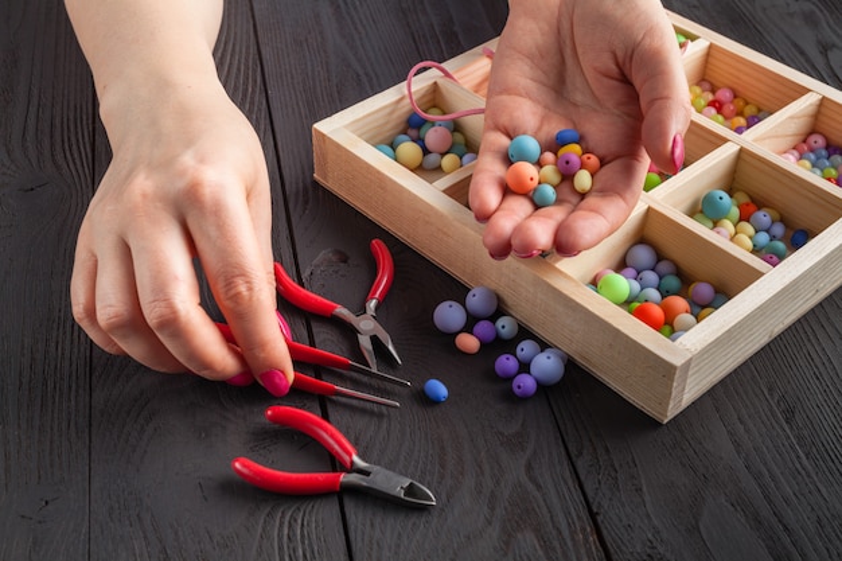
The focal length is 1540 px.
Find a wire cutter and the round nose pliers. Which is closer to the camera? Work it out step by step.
Wire cutter: pixel (331, 480), depth ≈ 67.5 cm
Round nose pliers: pixel (345, 314), depth ≈ 75.5 cm
Comparison: 67.5 < 75.5
Answer: wire cutter
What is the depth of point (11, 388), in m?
0.728
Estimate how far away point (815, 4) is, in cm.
101.3
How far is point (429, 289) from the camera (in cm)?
78.9
